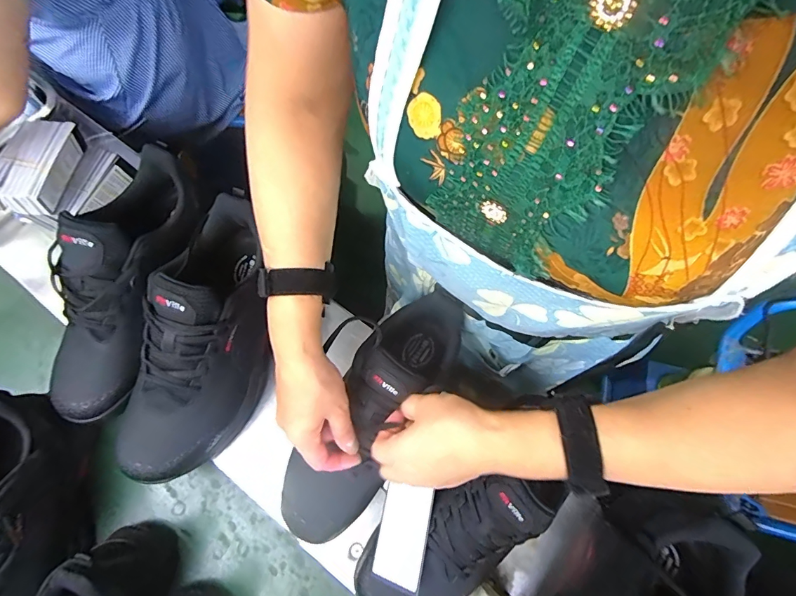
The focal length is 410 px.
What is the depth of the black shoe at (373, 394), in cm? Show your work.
Opposite edges: (448, 292), (294, 535)
True span across the line of sight: about 30.0 cm
Apparent span = sqrt((448 - 294)^2 + (535 - 292)^2) = 288 px
Distance from the camera = focal length * true span / apparent span = 410 * 30.0 / 288 = 42.7 cm
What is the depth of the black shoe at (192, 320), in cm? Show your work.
Opposite edges: (226, 193), (169, 481)
True span across the line of sight: about 31.5 cm
Apparent span = sqrt((226 - 169)^2 + (481 - 193)^2) = 294 px
Distance from the camera = focal length * true span / apparent span = 410 * 31.5 / 294 = 43.9 cm
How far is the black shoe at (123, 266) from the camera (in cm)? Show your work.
Opposite edges: (166, 149), (57, 413)
True span across the line of sight: about 30.8 cm
Apparent span = sqrt((166 - 57)^2 + (413 - 149)^2) = 286 px
Distance from the camera = focal length * true span / apparent span = 410 * 30.8 / 286 = 44.2 cm
